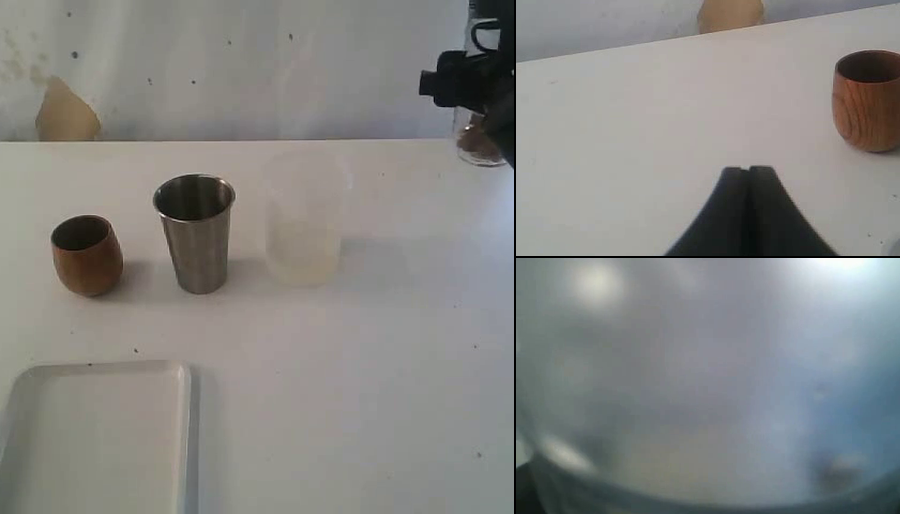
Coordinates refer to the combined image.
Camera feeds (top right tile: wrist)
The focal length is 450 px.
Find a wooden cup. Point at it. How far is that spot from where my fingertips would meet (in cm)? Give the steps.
Where the fingertips would meet: pixel (745, 191), depth ≈ 12.0 cm
Wooden cup: pixel (874, 102), depth ≈ 37.8 cm
Ahead = object depth - fingertip depth = 37.8 - 12.0 = 25.8 cm
Right of the fingertips ≈ 11.1 cm
Down from the fingertips ≈ -0.6 cm
Straight-line distance = √(ahead² + right² + down²) = √(25.8² + 11.1² + (-0.6)²) = 28.1 cm
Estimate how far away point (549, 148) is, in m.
0.499
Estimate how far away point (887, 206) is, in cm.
35.8
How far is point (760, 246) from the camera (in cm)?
8.3
